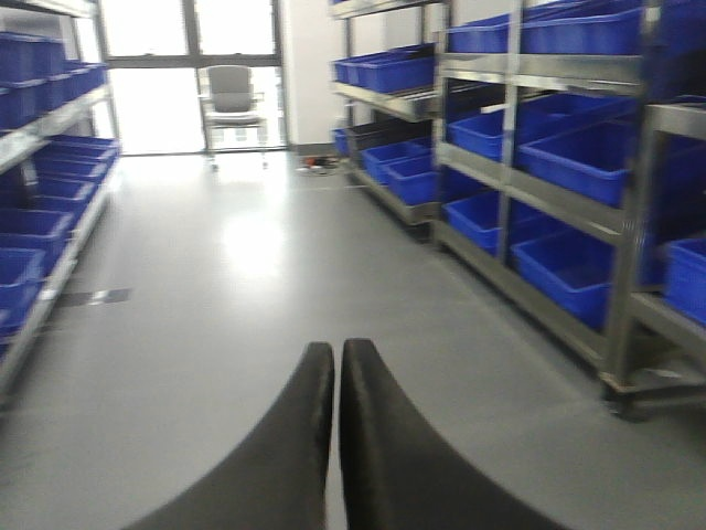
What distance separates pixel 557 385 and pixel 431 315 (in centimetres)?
56.2

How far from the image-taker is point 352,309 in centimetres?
219.4

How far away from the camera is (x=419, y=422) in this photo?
3.39 inches

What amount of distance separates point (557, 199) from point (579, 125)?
37.5cm

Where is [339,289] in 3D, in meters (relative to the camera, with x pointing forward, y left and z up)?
(2.379, 0.008, -0.216)

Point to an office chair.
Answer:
(231, 94)

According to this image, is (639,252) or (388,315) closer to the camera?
(639,252)

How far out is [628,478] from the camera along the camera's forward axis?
131.7 centimetres

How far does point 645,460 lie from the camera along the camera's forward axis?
4.492 feet

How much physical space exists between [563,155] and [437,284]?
0.808 metres

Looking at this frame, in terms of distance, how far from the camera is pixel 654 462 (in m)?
1.365

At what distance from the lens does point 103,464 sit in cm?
142.1

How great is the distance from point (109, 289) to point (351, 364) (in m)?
2.542

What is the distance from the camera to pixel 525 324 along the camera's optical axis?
6.554ft

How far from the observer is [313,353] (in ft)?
0.373

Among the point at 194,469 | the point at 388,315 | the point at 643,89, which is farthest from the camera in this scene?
the point at 388,315

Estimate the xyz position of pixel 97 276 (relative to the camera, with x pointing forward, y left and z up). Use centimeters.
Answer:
(247.2, 109.9, -16.3)

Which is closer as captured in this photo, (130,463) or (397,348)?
(130,463)
